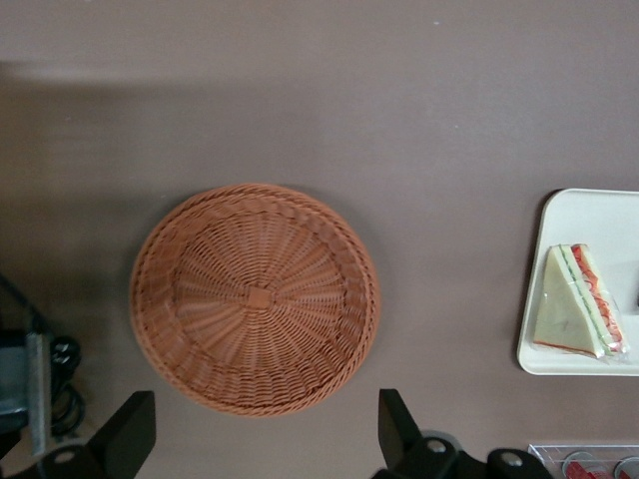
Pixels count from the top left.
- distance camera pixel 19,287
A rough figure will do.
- approximately 49 cm
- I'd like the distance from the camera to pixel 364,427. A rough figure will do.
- approximately 57 cm
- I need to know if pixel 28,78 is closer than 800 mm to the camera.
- yes
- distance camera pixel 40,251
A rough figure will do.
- approximately 48 cm
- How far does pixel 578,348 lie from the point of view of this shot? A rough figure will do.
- approximately 48 cm
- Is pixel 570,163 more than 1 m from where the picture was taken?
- no
